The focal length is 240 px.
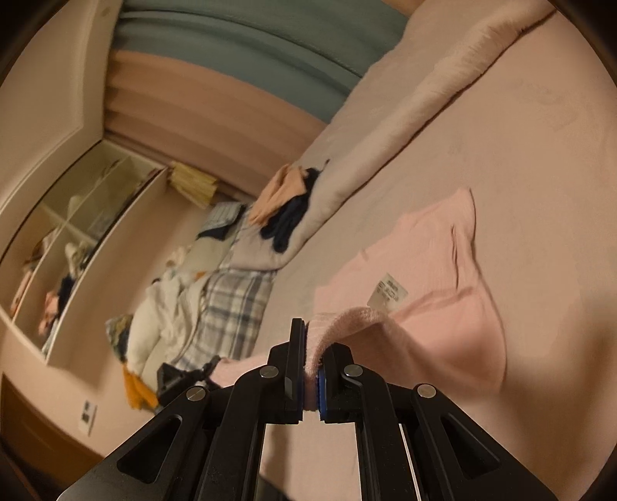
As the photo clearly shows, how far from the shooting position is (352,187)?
0.555 m

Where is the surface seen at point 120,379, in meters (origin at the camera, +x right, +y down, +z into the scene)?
(-0.875, 0.554, 0.763)

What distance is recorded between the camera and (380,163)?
18.58 inches

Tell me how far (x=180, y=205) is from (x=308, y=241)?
111.1 cm

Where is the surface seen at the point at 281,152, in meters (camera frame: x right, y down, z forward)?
(-0.144, -0.621, 1.259)

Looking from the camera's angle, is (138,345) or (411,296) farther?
(138,345)

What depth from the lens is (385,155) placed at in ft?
1.485

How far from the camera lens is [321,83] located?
95.3cm

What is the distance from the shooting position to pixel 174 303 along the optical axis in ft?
2.852

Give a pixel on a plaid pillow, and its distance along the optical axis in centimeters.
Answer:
(228,304), 81.5 centimeters

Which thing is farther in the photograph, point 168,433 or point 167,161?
point 167,161

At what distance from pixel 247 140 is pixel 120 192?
0.880 m

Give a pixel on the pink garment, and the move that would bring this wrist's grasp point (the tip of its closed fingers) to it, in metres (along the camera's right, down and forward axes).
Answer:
[435,285], offset (0.128, -0.013, 0.085)

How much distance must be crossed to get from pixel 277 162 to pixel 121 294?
1157mm

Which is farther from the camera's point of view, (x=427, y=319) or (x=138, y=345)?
(x=138, y=345)

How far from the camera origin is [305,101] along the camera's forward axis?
3.404ft

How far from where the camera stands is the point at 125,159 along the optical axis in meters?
1.129

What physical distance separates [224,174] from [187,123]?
0.408 metres

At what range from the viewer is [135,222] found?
1.135 metres

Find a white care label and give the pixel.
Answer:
(390,291)
